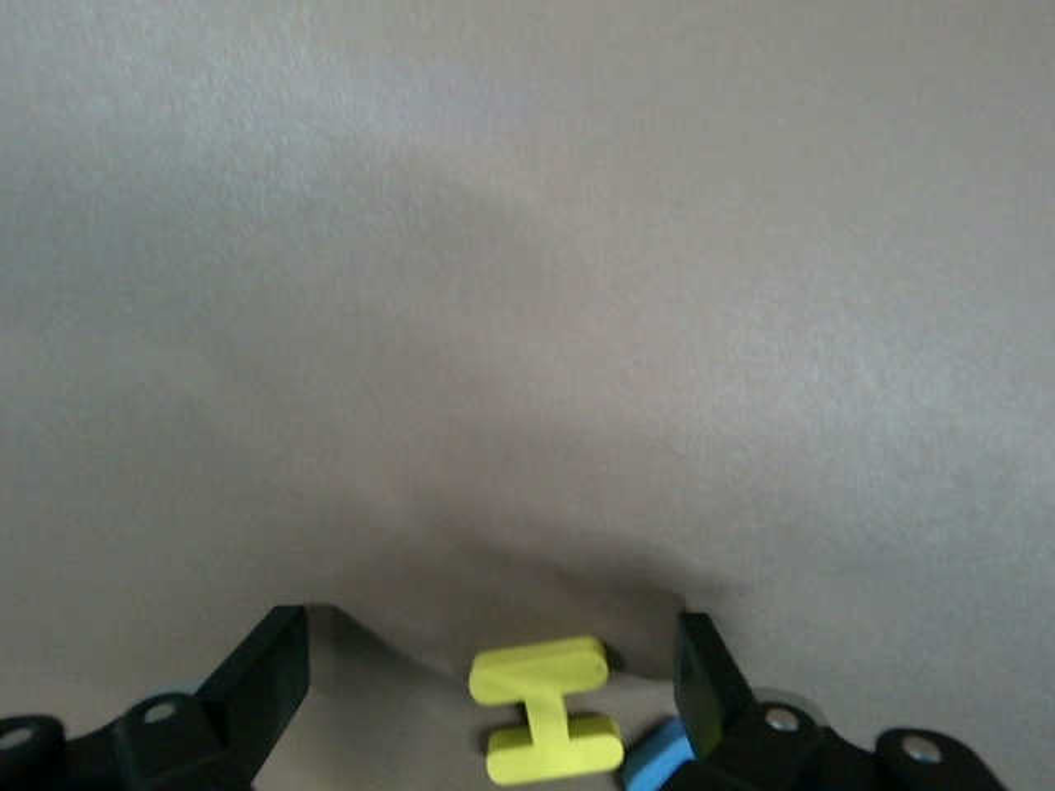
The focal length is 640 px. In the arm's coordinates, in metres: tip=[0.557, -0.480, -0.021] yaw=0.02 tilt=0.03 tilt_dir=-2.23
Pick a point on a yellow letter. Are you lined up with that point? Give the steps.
Yellow letter: at (544, 711)
Spot straight below the gripper: (492, 644)
Error right in the image: about 0.014 m
Error up in the image: about -0.006 m
Image right, in the arm's axes = (cos(yaw), sin(yaw)) = (cos(0.02), sin(0.02)) = (1.000, 0.020)
Image up, in the arm's axes = (-sin(yaw), cos(yaw)) = (-0.020, 1.000)
Move = error right * image right + error up * image up = 0.014 * (1.000, 0.020) + (-0.006) * (-0.020, 1.000) = (0.014, -0.006) m
New position = tip + move = (0.557, -0.480) + (0.014, -0.006) = (0.571, -0.486) m
Distance to move = sqrt(0.014^2 + (-0.006)^2) = 0.015 m
Lined up (within 0.02 m)? 0.015 < 0.02, so yes
